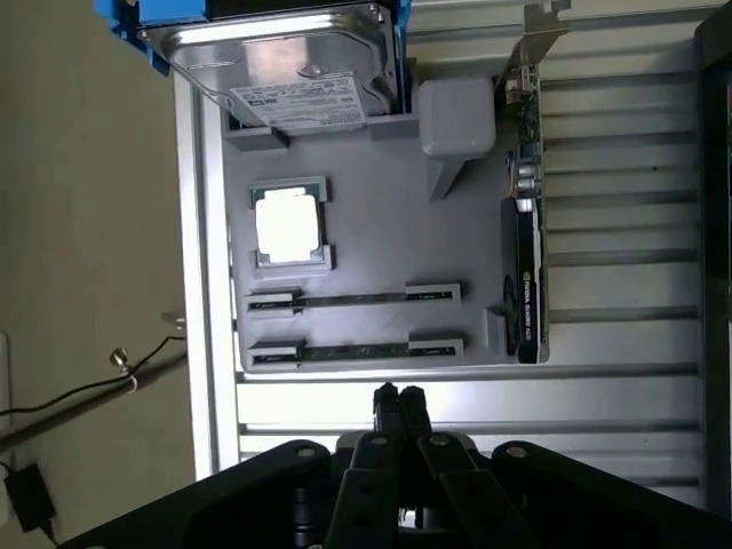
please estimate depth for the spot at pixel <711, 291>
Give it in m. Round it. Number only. 0.29
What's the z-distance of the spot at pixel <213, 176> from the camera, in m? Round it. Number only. 0.33
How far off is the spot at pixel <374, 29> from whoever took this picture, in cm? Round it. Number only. 18
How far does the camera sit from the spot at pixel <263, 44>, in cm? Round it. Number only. 18
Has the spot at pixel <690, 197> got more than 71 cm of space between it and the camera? No.
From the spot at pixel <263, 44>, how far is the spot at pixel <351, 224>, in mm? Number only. 150
